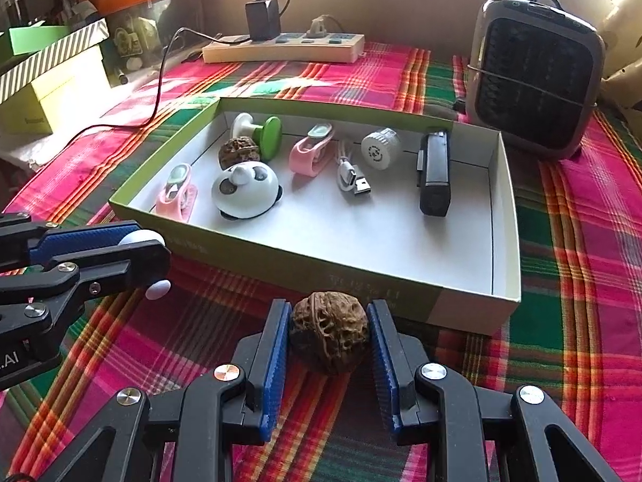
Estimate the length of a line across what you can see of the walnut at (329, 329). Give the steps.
True size ≈ 2.8 cm
Edge pixels: (329, 291), (329, 373)
Apparent size = 373 - 291 = 82 px
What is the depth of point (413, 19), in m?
0.469
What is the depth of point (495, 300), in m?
0.126
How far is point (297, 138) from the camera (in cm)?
27.3
